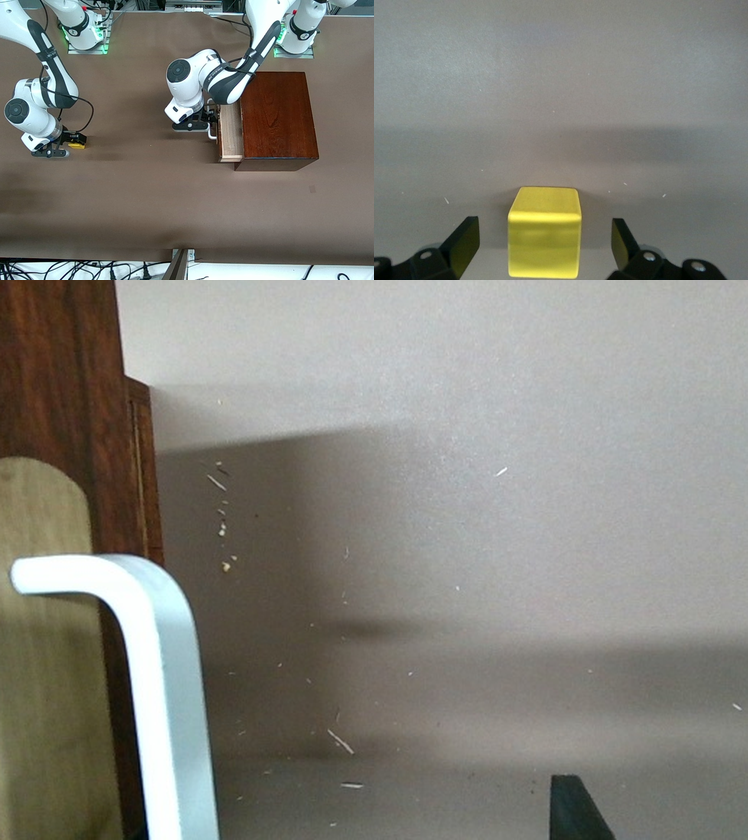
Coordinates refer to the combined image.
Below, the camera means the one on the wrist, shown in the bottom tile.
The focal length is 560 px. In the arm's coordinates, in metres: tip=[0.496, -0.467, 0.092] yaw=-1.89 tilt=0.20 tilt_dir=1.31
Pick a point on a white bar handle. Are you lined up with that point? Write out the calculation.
White bar handle: at (160, 705)
Spot straight below the gripper: (445, 690)
Offset right in the picture: about -0.028 m
Offset up in the picture: about 0.046 m, ignoring height (the point only appears below the landing spot because of the viewpoint)
Picture right, in the arm's axes = (cos(yaw), sin(yaw)) = (cos(-1.89), sin(-1.89)) = (-0.314, -0.949)
Picture up, in the arm's axes = (-sin(yaw), cos(yaw)) = (0.949, -0.314)
Move = offset right * picture right + offset up * picture up = -0.028 * (-0.314, -0.949) + 0.046 * (0.949, -0.314) = (0.052, 0.012) m
New position = tip + move = (0.496, -0.467) + (0.052, 0.012) = (0.548, -0.455) m
Distance to move = sqrt(0.052^2 + 0.012^2) = 0.053 m
Lined up (within 0.02 m)? 0.053 >= 0.02, so no
